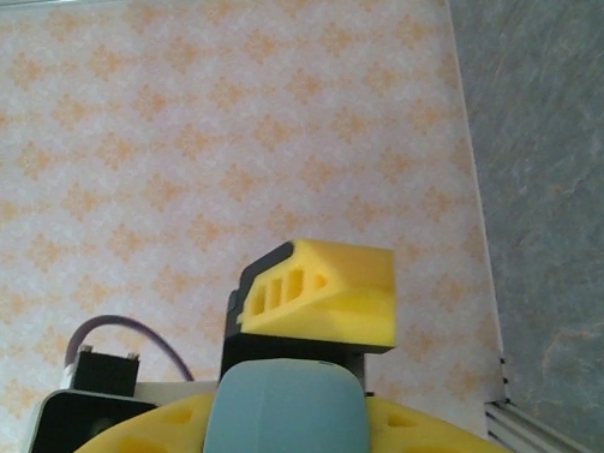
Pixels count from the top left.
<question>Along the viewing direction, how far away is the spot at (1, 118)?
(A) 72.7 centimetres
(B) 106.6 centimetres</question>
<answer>A</answer>
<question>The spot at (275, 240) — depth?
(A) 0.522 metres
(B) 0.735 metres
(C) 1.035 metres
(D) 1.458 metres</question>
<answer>B</answer>
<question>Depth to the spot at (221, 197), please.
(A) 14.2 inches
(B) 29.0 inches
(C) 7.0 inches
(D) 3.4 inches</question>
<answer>B</answer>
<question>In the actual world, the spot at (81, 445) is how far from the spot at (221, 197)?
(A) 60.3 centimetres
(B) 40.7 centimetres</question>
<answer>A</answer>
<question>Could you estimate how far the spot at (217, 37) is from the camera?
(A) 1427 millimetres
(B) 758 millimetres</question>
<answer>B</answer>
